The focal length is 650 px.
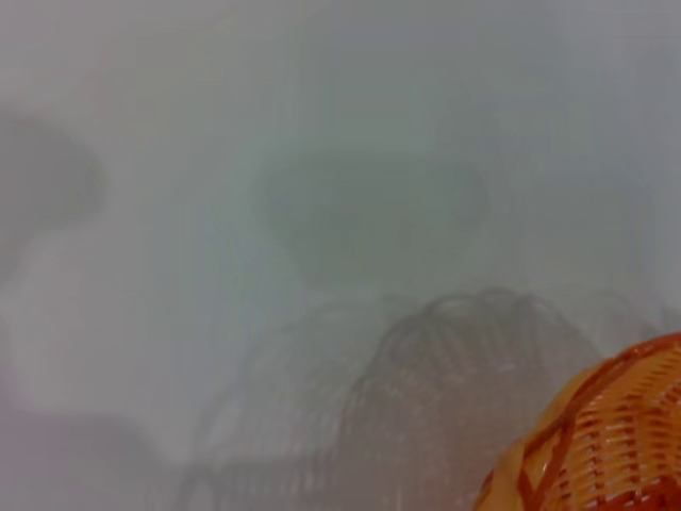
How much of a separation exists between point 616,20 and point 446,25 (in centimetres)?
16.1

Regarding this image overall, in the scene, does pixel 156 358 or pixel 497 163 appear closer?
pixel 156 358

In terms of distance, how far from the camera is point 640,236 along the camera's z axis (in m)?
0.369

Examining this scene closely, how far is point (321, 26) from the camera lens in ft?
0.858

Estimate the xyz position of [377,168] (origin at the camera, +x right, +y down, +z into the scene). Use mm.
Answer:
(18, -36, 263)

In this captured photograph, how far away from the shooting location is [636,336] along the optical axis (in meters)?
0.347

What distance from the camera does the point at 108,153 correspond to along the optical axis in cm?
20.0

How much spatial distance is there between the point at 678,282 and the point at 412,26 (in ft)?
0.734

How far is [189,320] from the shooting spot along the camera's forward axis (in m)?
0.204

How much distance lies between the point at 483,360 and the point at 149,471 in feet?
0.488

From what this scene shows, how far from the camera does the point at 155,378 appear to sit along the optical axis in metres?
0.194

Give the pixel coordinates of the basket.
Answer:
(607,437)

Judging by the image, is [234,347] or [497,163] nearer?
[234,347]

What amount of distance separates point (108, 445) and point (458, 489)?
0.454ft

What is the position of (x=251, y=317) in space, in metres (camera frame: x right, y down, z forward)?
(-0.027, 0.020, 0.216)

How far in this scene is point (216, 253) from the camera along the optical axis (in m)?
0.214

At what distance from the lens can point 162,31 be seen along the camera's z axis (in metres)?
0.219

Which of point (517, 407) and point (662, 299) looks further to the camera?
point (662, 299)
